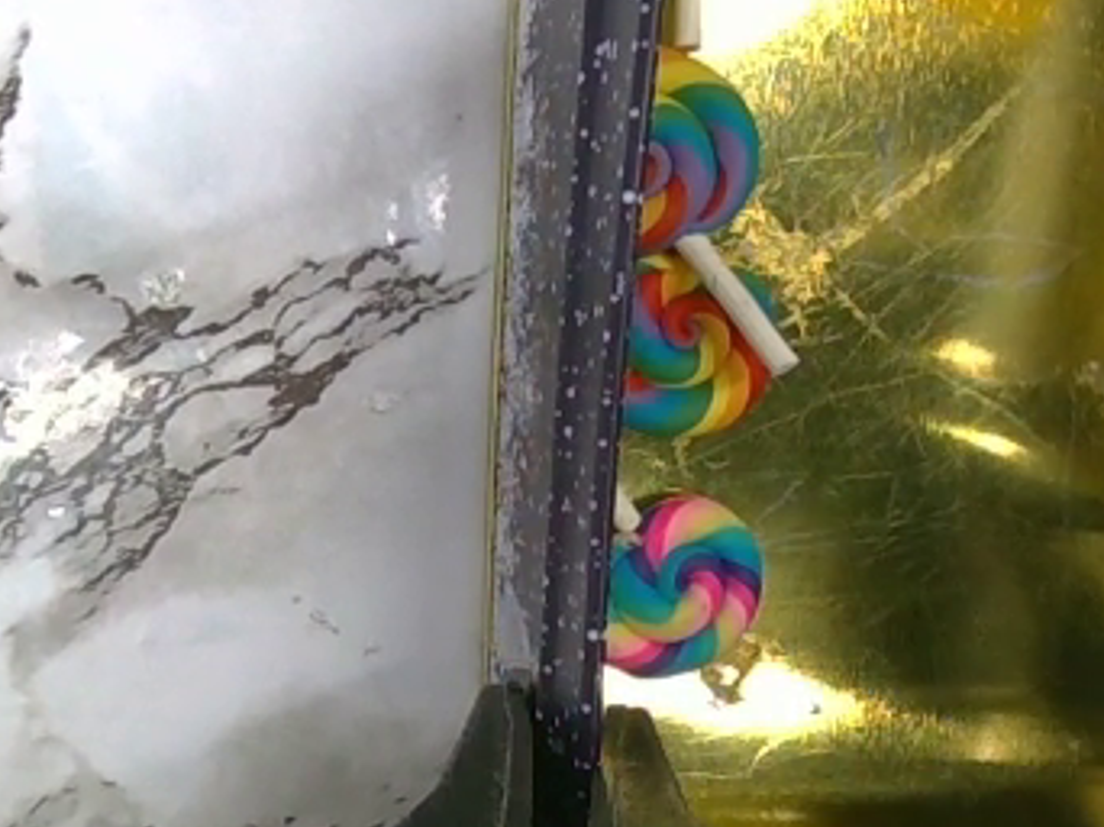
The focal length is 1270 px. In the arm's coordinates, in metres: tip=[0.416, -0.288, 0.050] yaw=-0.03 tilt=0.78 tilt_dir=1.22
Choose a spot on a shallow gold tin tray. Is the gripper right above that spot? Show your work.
Shallow gold tin tray: pixel (1005, 705)
Going straight down, the gripper lands at: (548, 684)
Offset right in the image ≈ 0.070 m
Offset up in the image ≈ -0.008 m
Image right, in the arm's axes = (cos(yaw), sin(yaw)) = (cos(-0.03), sin(-0.03)) = (1.000, -0.030)
Image up, in the arm's axes = (-sin(yaw), cos(yaw)) = (0.030, 1.000)
Move = offset right × image right + offset up × image up = 0.070 × (1.000, -0.030) + (-0.008) × (0.030, 1.000) = (0.070, -0.010) m
Target = tip + move = (0.416, -0.288) + (0.070, -0.010) = (0.486, -0.298) m
Length of the move = √(0.070² + (-0.010)²) = 0.071 m
Lined up (within 0.02 m)? 0.071 ≥ 0.02, so no
